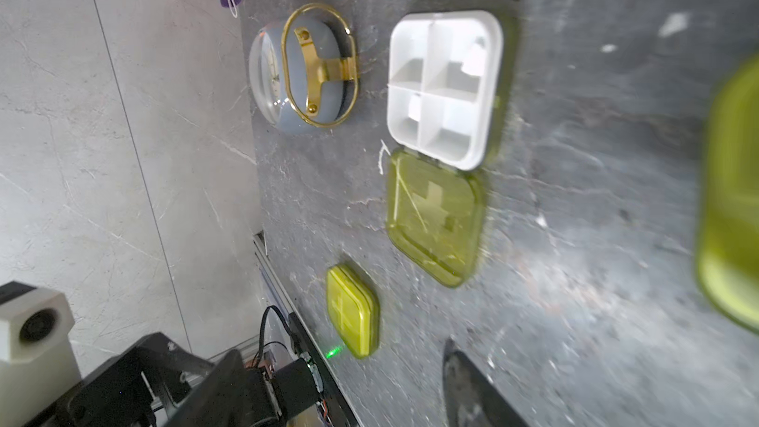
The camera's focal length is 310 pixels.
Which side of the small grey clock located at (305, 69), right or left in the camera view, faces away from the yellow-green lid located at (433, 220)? left
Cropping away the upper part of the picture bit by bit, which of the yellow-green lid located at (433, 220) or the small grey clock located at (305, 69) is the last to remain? the yellow-green lid
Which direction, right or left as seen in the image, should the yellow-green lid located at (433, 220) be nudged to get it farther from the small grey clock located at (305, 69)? right
